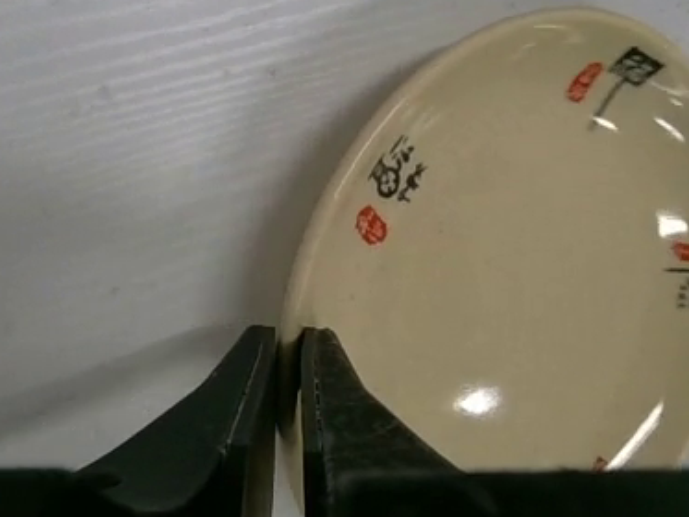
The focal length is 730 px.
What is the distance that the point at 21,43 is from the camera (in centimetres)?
13.0

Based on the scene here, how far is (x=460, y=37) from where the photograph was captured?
16.8 centimetres

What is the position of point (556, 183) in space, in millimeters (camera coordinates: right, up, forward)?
(54, 19, 186)

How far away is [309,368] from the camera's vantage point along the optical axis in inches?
4.64

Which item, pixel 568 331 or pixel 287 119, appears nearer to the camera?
pixel 287 119

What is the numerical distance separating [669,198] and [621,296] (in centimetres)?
3.0

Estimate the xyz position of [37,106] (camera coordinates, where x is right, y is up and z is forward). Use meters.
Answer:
(-0.058, 0.029, 0.134)

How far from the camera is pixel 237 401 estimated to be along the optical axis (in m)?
0.10

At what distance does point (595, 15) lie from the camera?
170 millimetres

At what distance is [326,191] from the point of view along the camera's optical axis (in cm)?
16.2

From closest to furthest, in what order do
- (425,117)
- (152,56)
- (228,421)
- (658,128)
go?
(228,421)
(152,56)
(425,117)
(658,128)

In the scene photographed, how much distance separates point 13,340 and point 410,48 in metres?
0.11

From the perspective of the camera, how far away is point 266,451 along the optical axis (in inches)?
4.33

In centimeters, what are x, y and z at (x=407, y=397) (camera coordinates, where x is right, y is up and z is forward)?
(1.6, -3.6, 18.5)

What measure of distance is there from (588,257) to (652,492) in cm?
17.2

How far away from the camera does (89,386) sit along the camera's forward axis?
6.02 inches

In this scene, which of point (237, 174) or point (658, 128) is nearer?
point (237, 174)

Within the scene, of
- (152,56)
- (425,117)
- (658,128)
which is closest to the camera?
(152,56)

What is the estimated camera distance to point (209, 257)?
15.7 centimetres

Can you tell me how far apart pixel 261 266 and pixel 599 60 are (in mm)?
96

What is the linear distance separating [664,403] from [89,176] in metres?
0.17

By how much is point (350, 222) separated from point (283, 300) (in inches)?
0.94

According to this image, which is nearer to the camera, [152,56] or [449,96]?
[152,56]
